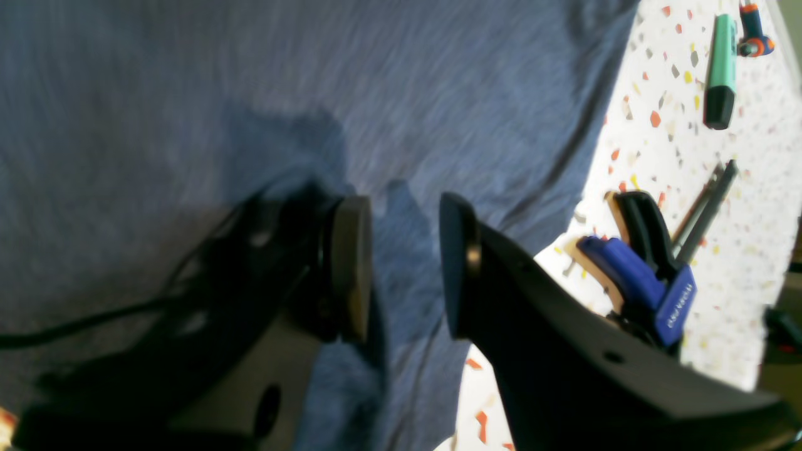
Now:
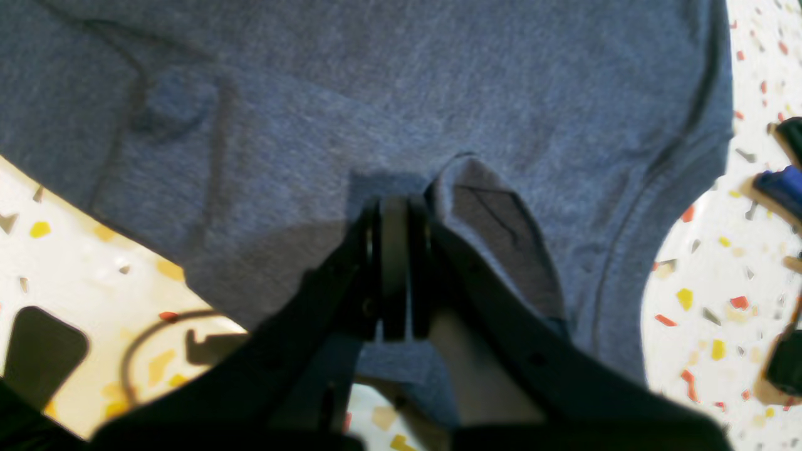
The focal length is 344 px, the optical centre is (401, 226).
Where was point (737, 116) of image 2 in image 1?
[588, 181]
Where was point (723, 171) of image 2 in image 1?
[564, 233]
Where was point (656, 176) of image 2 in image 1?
[511, 224]
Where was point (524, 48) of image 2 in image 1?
[417, 51]
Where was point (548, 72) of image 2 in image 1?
[436, 88]
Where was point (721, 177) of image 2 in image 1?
[560, 237]
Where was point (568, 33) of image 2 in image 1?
[467, 50]
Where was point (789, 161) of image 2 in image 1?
[617, 231]
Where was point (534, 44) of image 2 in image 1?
[428, 49]
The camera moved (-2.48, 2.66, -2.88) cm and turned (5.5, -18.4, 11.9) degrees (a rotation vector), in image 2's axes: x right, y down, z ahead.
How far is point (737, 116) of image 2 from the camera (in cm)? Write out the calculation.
In image 1: (588, 181)
Lens distortion: small
Without the rotation = (588, 181) rotated by (-5.5, 18.4, -11.9) degrees = (748, 146)
Parallax in y = 146 - 116 = 30 px
Pixels from centre = 146 - 226 = -80 px
Depth = (focal length × move down - pixels from centre × move ahead) / parallax = (344 × 2.66 - (-80) × (-2.88)) / 30 = (915.04 - 230.4) / 30 = 684.64 / 30 = 22.8 cm
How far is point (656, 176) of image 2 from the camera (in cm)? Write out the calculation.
In image 1: (511, 224)
Lens distortion: small
Without the rotation = (511, 224) rotated by (-5.5, 18.4, -11.9) degrees = (652, 220)
Parallax in y = 220 - 176 = 44 px
Pixels from centre = 220 - 226 = -6 px
Depth = (focal length × move down - pixels from centre × move ahead) / parallax = (344 × 2.66 - (-6) × (-2.88)) / 44 = (915.04 - 17.28) / 44 = 897.76 / 44 = 20.4 cm
